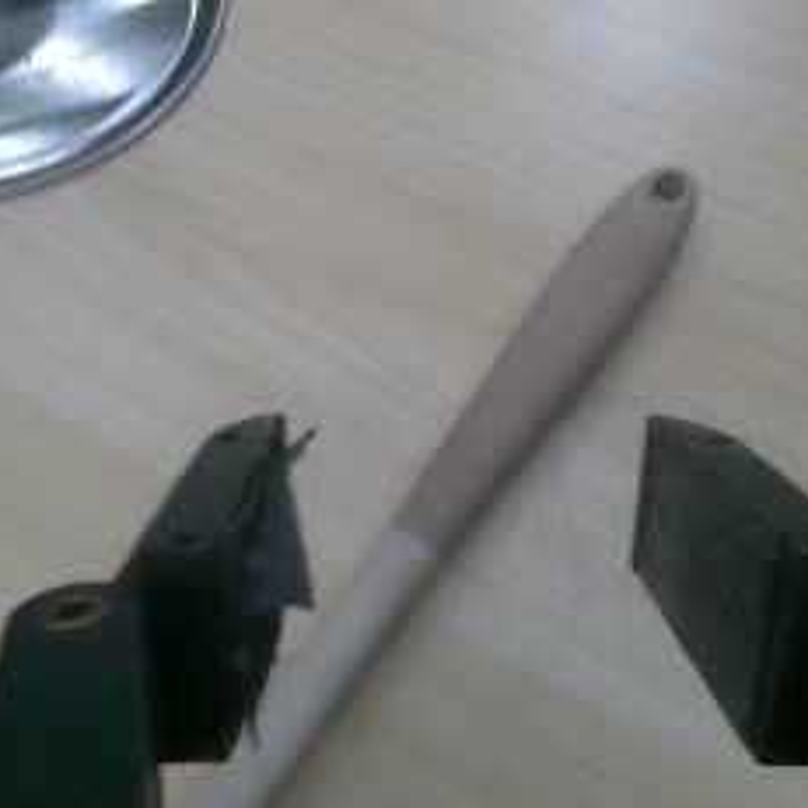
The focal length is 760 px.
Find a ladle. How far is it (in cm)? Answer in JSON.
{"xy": [529, 372], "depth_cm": 18.5}
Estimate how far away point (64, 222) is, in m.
0.22
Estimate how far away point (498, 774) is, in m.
0.17
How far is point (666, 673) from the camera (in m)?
0.17
